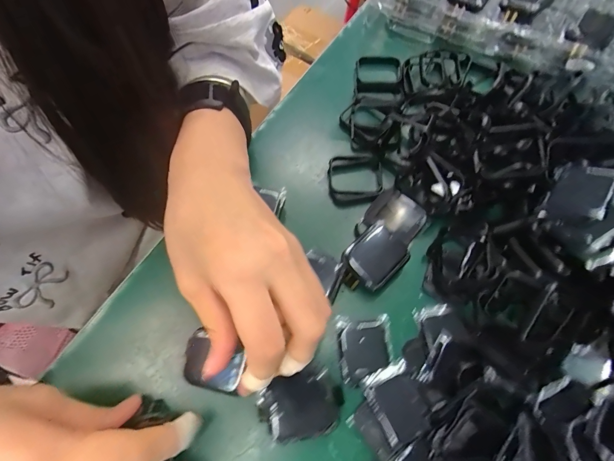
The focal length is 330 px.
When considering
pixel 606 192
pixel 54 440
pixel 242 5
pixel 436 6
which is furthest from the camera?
pixel 436 6

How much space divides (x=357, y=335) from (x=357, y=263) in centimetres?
4.9

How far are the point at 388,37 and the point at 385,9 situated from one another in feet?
0.112

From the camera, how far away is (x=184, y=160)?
204 mm

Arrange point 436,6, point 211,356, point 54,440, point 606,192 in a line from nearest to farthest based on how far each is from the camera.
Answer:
point 54,440 → point 211,356 → point 606,192 → point 436,6

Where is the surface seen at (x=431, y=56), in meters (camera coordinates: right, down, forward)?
(0.120, -0.167, 0.316)

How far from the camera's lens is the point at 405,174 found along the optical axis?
0.285 metres

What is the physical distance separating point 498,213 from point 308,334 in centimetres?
17.7

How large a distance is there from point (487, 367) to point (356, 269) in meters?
0.096

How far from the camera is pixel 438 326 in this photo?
222mm

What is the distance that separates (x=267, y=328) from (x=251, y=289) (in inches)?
0.77

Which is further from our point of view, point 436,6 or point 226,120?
point 436,6

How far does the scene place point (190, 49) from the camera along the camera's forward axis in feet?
0.873

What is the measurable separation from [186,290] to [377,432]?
14.0 centimetres

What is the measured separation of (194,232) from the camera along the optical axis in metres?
0.172

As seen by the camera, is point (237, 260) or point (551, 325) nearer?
point (237, 260)

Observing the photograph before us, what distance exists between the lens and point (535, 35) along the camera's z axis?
30.1 centimetres

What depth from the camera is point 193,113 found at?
228 mm

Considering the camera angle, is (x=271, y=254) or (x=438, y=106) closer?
(x=271, y=254)

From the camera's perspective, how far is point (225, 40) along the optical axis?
25.5cm

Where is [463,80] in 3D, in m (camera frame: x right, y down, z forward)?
(0.146, -0.140, 0.306)

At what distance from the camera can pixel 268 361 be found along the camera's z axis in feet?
0.502

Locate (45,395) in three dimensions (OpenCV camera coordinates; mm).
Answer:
(-133, 84, 167)
